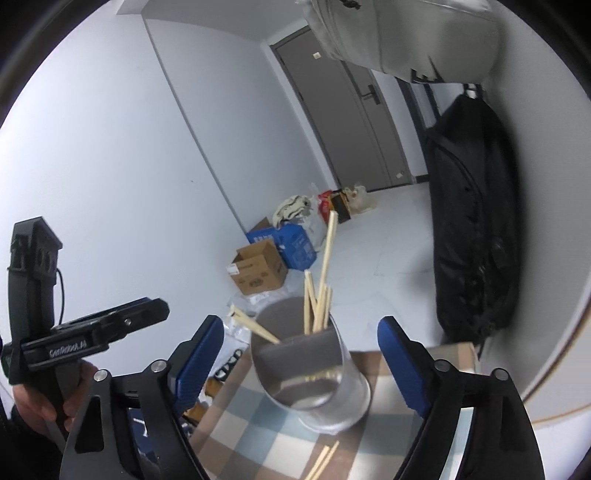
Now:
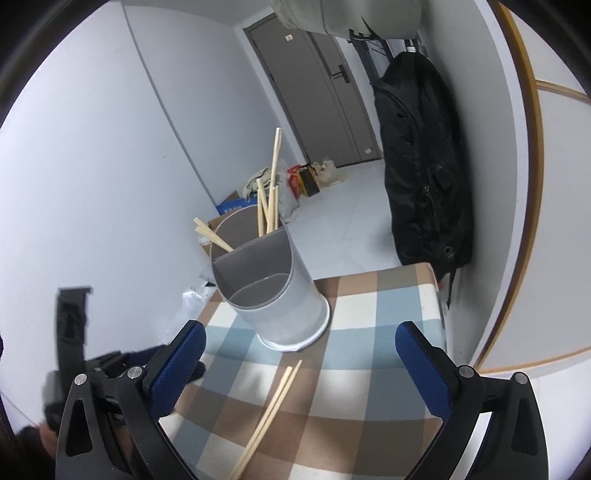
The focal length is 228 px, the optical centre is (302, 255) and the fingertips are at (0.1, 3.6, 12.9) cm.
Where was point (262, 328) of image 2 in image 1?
[303, 418]
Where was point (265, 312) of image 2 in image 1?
[309, 409]
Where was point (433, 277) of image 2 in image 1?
[475, 360]
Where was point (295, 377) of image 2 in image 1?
[331, 458]
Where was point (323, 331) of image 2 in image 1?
[363, 416]
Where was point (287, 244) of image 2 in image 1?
[338, 347]
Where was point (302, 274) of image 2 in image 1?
[350, 373]
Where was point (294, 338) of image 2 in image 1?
[334, 425]
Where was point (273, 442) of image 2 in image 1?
out of view
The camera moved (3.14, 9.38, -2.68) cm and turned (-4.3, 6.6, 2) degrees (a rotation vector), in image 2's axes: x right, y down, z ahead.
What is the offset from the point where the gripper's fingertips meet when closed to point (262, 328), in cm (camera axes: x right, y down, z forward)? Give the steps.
Same point in image 1: (303, 418)
Lens distortion: too large to triangulate
Depth by eye ≈ 26.9 cm
Right of the camera ≈ -5.0 cm
Down from the camera ≈ 9.0 cm
From the fingertips = (right, down, depth) - fingertips = (-5.0, 9.0, 26.9) - (0.1, 3.6, 12.9) = (-5.1, 5.4, 14.0) cm
Between the fingers? no
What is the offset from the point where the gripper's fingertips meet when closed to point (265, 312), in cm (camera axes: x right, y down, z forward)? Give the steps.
Same point in image 1: (309, 409)
Lens distortion: too large to triangulate
Depth by eye ≈ 24.6 cm
Right of the camera ≈ -4.1 cm
Down from the camera ≈ 6.4 cm
From the fingertips = (right, down, depth) - fingertips = (-4.1, 6.4, 24.6) - (0.1, 3.6, 12.9) = (-4.2, 2.8, 11.7) cm
Between the fingers? no
